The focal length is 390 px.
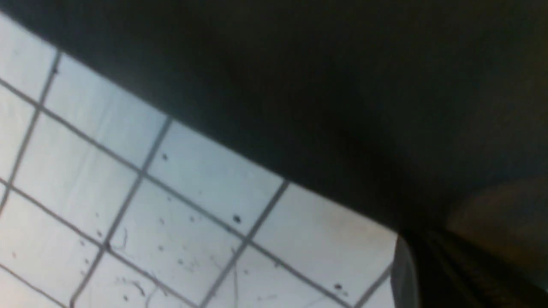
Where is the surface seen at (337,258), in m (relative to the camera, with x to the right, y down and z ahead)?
(0.024, 0.039, 0.149)

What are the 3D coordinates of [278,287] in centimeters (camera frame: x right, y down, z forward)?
(0.2, 5.3, 15.7)

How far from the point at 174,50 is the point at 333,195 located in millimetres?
76

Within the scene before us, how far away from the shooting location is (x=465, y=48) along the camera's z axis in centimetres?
12.0

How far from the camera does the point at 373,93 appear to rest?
129 millimetres

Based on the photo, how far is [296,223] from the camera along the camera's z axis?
14.8cm

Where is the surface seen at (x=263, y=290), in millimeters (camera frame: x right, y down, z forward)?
(-4, 54, 158)

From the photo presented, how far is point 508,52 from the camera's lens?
0.12m

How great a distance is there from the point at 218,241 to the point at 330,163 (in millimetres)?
56

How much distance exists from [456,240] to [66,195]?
0.487ft

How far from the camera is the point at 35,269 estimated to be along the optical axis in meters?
0.18

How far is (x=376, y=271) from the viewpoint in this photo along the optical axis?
147mm

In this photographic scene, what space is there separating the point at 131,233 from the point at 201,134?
55 mm

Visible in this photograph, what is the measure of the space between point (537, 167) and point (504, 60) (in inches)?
1.41

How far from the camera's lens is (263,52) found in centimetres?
13.2

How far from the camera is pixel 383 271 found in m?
0.15

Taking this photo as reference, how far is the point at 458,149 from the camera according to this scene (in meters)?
0.13

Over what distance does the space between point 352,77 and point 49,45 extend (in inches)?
4.44
